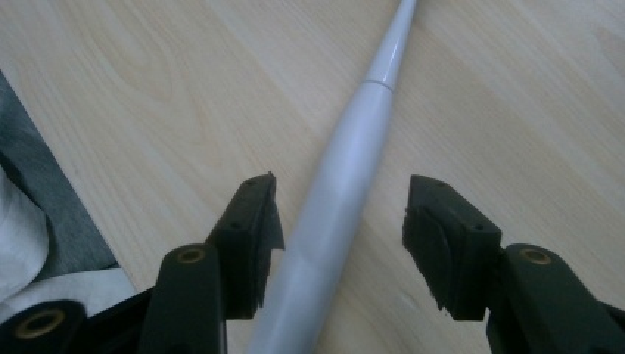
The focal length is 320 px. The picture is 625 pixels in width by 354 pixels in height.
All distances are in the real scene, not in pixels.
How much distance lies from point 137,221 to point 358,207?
4.21 inches

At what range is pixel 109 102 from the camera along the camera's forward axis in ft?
0.550

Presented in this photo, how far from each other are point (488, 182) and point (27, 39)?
25.6 cm

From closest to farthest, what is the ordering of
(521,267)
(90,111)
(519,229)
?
(521,267) → (519,229) → (90,111)

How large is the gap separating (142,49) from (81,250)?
145mm

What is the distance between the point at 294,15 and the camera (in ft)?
0.566

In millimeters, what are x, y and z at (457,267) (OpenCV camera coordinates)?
(33, 21, 73)

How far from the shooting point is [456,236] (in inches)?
2.88

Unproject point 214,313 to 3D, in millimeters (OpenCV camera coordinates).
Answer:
(-16, 22, 52)

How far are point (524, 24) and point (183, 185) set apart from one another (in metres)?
0.193

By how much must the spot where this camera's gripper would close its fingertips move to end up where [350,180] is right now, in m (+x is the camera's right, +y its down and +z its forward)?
(0.008, -0.005, 0.032)

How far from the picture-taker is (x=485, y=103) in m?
0.158

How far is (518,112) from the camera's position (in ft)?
0.514

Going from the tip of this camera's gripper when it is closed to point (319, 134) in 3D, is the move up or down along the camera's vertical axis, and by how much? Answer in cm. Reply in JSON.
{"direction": "up", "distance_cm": 2.7}

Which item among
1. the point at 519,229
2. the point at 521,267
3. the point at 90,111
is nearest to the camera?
the point at 521,267

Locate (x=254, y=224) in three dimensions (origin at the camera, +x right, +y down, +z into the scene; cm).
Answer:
(-1.3, 1.1, 7.3)

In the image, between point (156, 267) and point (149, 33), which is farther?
point (149, 33)

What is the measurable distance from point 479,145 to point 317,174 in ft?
0.262

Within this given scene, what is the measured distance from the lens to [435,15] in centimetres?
16.9

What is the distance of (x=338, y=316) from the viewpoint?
0.467 feet

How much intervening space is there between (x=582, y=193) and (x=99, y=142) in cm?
23.7

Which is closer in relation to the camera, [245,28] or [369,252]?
[369,252]

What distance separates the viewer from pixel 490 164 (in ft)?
0.500

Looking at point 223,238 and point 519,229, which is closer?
point 223,238

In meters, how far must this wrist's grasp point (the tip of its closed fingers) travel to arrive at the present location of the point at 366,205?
0.043

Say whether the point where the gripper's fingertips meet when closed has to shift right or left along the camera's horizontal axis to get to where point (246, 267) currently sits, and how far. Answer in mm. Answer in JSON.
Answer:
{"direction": "left", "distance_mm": 23}

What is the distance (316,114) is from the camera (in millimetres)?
161
